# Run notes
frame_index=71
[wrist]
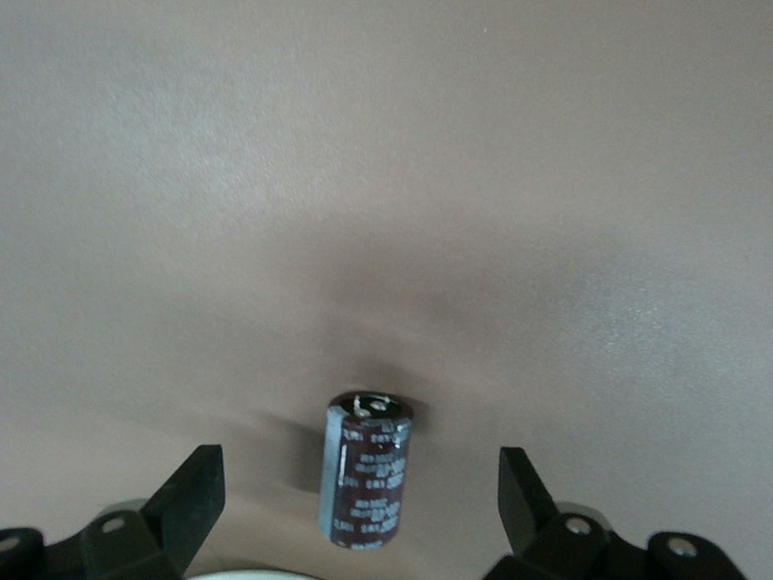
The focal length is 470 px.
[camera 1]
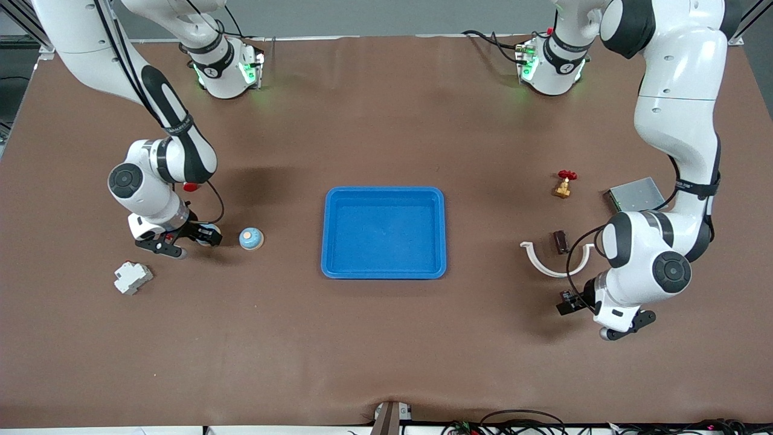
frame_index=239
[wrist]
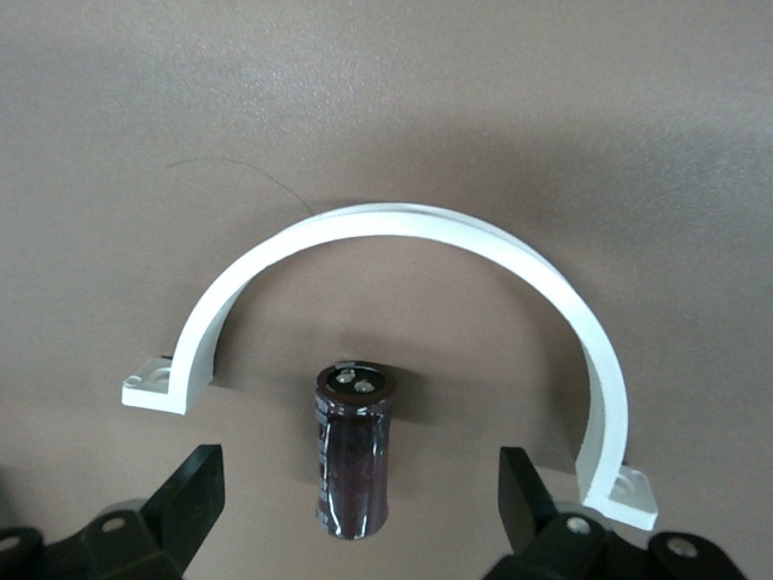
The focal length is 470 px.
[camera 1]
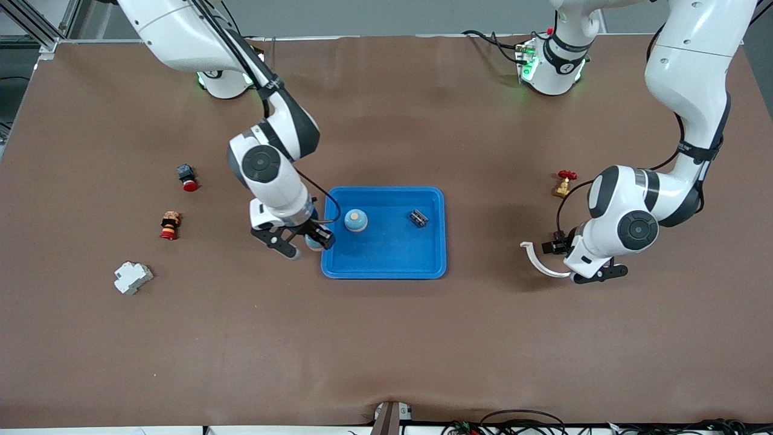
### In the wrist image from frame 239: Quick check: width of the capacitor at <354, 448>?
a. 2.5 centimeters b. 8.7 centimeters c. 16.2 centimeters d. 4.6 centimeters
a. 2.5 centimeters

